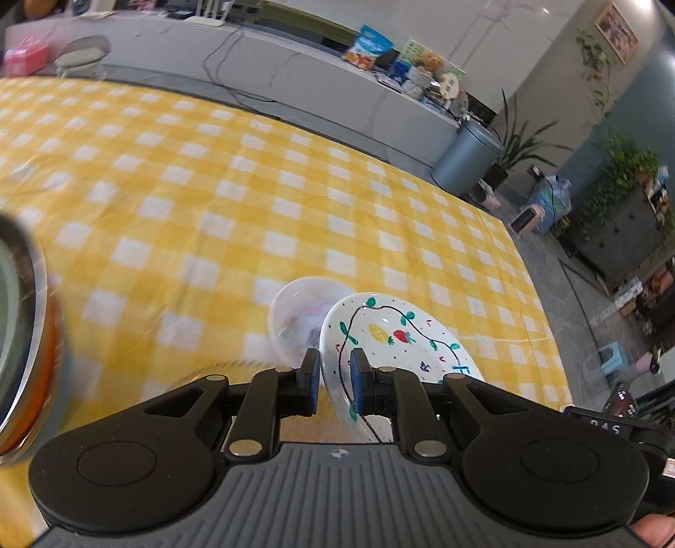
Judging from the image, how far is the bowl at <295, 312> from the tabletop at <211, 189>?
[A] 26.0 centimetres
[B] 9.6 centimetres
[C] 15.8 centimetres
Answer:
C
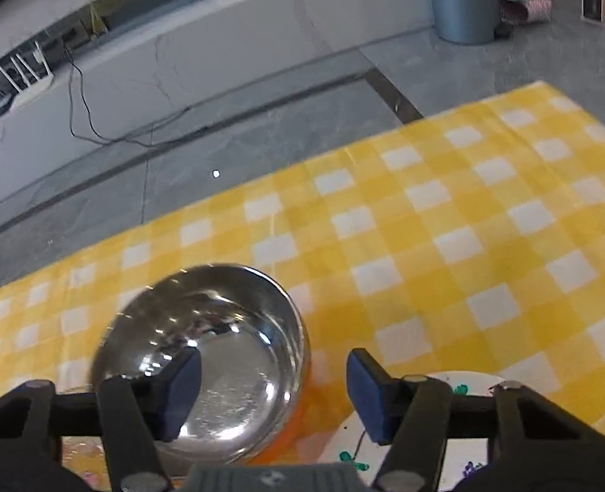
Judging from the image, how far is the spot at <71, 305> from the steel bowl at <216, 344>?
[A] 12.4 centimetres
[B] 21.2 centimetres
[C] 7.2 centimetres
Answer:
B
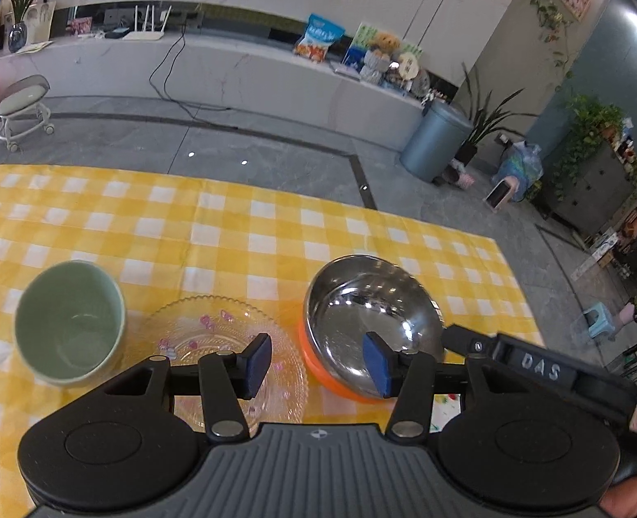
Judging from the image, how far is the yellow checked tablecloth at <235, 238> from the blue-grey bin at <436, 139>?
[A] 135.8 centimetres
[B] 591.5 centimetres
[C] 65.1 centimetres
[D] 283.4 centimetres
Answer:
A
